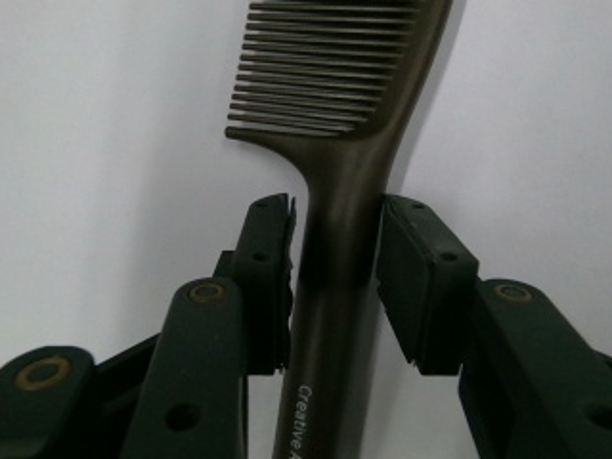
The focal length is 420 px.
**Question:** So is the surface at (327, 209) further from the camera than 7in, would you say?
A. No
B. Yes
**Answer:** A

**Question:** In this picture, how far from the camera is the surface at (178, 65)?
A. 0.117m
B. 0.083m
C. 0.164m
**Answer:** A

